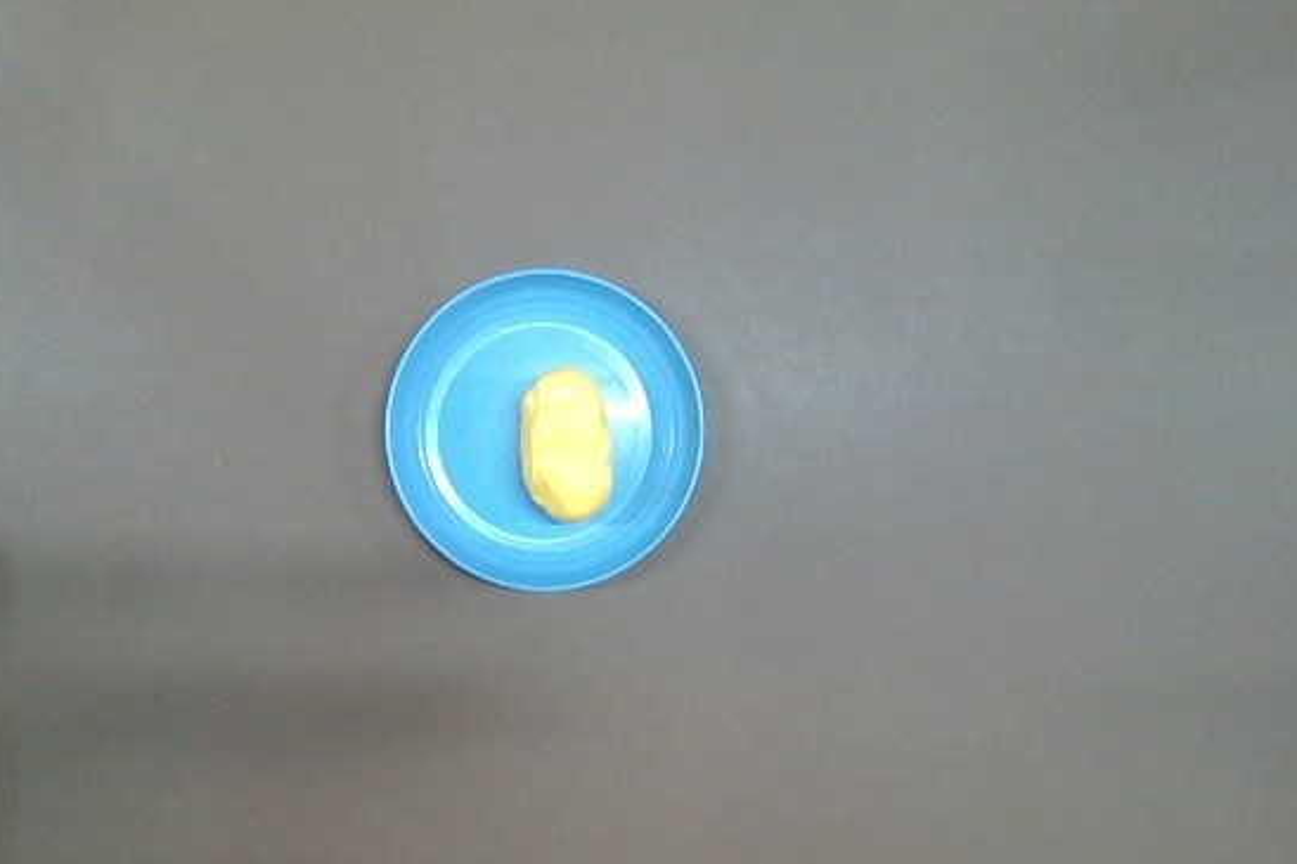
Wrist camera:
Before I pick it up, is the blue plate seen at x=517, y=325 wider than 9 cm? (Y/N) Y.
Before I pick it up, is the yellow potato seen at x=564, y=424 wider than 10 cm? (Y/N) N.
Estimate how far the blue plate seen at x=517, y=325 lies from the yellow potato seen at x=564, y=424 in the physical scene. My estimate is 8.3 cm.
